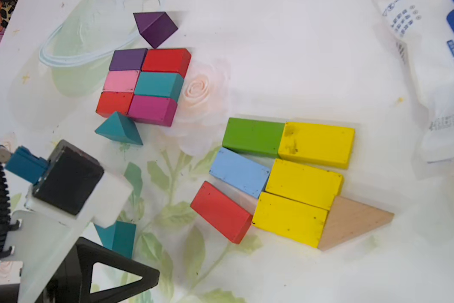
- What's the camera's distance to the teal triangle @ [117, 129]?
- Around 344 millimetres
- How much is the width of the purple triangle @ [155, 26]?
- Around 41 millimetres
- Find the depth of the purple triangle @ [155, 26].
- Around 363 millimetres
